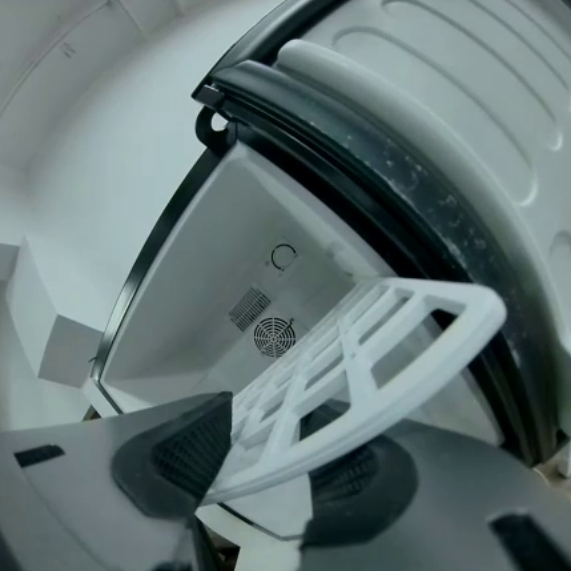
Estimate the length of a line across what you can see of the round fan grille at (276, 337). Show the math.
Actual size ~ 7.7 cm
Endpoints: (254, 337), (294, 337)
Size in the image = 294 - 254 = 40 px
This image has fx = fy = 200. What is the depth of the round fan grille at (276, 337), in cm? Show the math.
Depth = focal length * actual size / size in the image = 200 * 7.7 / 40 = 38.5 cm
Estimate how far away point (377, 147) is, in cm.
6.8
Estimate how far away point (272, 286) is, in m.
0.363
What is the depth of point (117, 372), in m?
0.260
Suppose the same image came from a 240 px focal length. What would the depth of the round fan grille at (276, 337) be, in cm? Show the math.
Depth = focal length * actual size / size in the image = 240 * 7.7 / 40 = 46.2 cm
